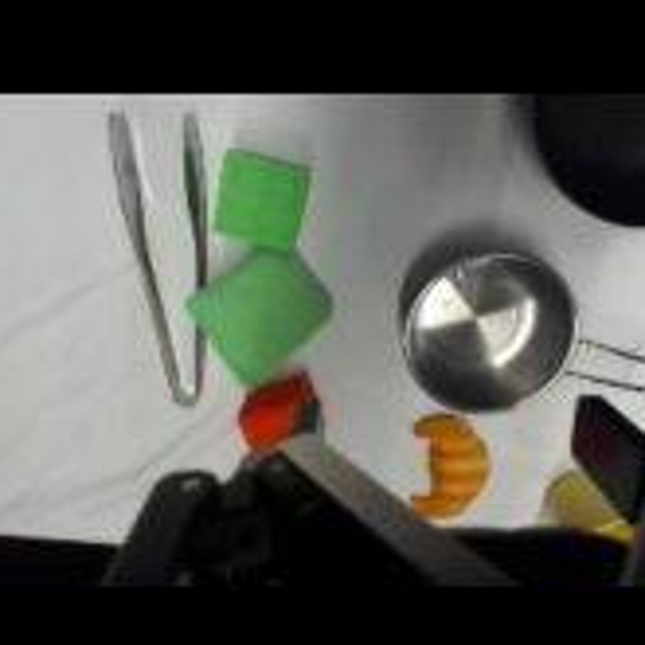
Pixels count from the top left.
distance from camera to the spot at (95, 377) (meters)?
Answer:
about 0.431 m
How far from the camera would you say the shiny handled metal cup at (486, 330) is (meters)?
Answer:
about 0.397 m
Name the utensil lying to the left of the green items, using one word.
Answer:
Tongs
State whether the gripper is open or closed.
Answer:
The gripper is open.
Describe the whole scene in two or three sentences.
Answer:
Several items are spread over a white cloth-like surface, including metal tongs, two green pieces, a red block, a toy croissant and a shiny metal pan with a wire handle. A dark round object sits in the upper right corner and something yellow is partly visible at the lower right. Parts of a dark gripper reach in from the bottom and right edges.
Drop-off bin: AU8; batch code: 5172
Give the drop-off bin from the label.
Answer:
The drop-off bin is AU8.
